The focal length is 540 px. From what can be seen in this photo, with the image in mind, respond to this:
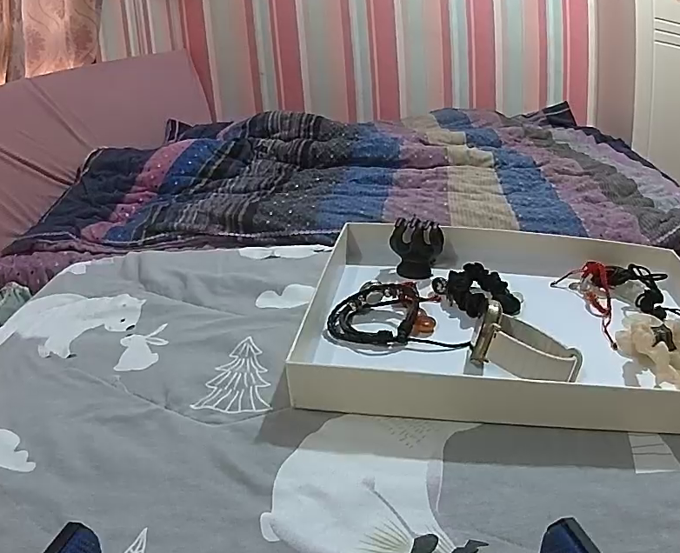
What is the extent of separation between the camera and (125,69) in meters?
2.231

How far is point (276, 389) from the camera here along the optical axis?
0.343 meters

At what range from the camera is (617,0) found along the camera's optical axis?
2153 mm

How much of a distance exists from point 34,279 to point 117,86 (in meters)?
1.231

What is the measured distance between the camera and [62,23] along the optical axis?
5.907ft

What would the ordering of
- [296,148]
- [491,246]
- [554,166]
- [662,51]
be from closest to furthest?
[491,246] → [554,166] → [296,148] → [662,51]

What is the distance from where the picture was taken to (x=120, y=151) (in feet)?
5.700

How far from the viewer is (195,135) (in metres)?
2.278

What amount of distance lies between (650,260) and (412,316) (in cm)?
26.9

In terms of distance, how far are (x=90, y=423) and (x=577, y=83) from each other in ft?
10.019

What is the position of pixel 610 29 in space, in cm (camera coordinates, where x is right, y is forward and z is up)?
(137.0, 230.8, 133.2)

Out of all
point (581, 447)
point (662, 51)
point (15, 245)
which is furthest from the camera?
point (662, 51)

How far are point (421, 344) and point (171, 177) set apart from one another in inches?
57.58

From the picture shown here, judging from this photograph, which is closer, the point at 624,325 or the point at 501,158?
the point at 624,325

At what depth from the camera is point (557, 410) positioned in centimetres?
28.8

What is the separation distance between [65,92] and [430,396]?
2.011 metres

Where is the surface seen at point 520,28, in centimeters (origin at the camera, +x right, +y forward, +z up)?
(97.5, 261.6, 139.5)

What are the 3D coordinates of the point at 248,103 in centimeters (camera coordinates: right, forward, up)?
(-51.9, 301.8, 103.2)

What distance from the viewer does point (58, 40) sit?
1.803m

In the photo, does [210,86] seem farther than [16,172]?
Yes

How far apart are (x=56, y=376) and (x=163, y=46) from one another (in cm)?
286.7

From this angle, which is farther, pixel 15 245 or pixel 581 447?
pixel 15 245

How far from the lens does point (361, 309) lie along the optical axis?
425mm
